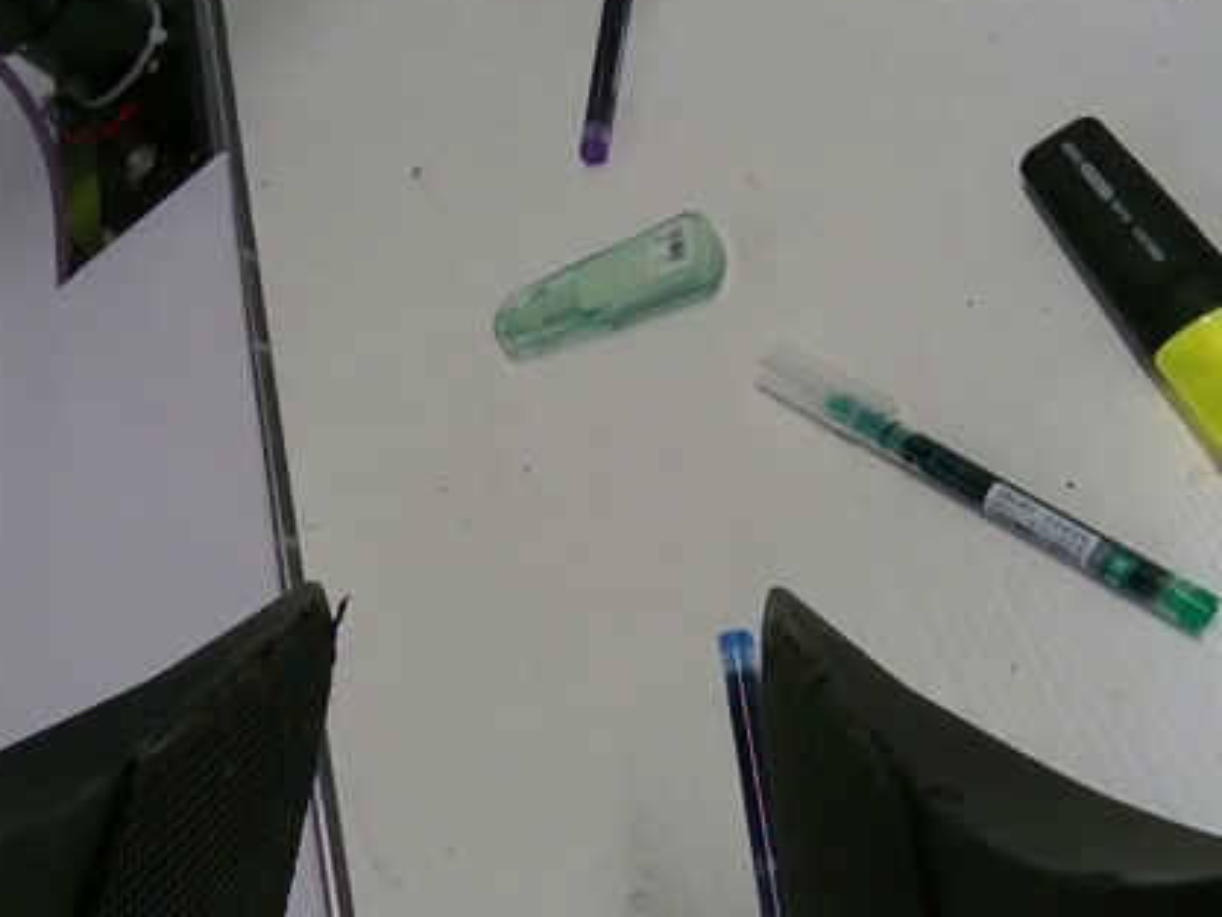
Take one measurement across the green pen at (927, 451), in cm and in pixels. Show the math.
Real size ≈ 14.1 cm
Edge pixels: (762, 357), (1215, 616)
Apparent size = sqrt((1215 - 762)^2 + (616 - 357)^2) = 522 px
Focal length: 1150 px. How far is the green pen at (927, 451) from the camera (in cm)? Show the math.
Distance from the camera = focal length * real size / apparent size = 1150 * 14.1 / 522 = 31.1 cm
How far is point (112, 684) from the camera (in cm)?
46.4
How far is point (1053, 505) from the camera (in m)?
0.293
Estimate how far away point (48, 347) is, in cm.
57.5
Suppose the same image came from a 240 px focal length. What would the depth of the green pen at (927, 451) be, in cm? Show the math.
Distance from the camera = focal length * real size / apparent size = 240 * 14.1 / 522 = 6.5 cm
